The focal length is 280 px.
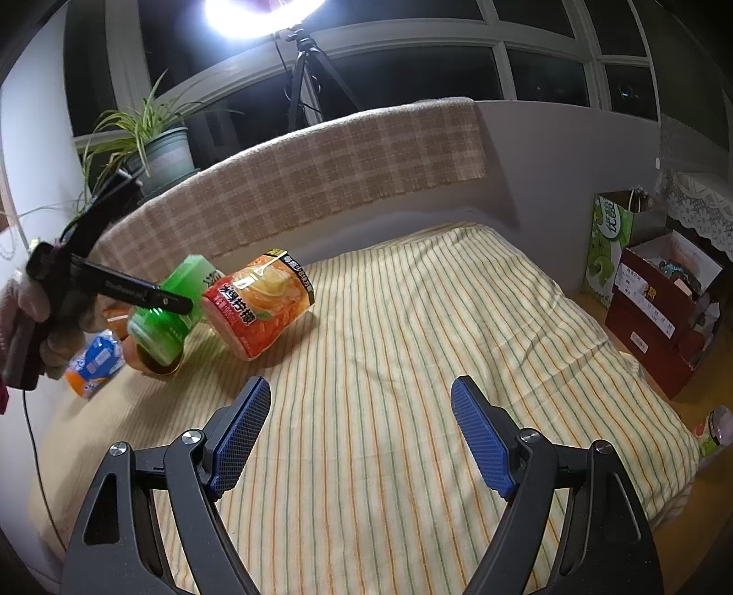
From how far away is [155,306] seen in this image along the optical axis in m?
0.21

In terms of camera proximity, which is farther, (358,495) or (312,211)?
(312,211)

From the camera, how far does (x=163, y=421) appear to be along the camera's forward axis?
0.734 ft

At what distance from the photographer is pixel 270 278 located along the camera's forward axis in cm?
25.6

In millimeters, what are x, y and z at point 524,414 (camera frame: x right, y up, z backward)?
(106, -72, -151)

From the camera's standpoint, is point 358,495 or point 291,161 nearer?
point 358,495

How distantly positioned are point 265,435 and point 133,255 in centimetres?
40.4

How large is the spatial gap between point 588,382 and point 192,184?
1.642 feet

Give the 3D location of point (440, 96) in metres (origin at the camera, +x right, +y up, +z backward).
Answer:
(0.331, 0.871, -0.915)

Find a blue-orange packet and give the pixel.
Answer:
(94, 364)

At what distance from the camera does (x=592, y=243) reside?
0.47 m

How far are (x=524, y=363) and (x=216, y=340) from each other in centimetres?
33.1

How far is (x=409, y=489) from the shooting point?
13.8cm

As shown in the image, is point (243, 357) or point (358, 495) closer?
point (358, 495)

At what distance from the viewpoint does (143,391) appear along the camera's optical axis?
270 mm

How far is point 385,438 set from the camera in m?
0.17

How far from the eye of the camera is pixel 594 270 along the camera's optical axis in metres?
0.48

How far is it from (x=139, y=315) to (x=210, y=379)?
0.351ft
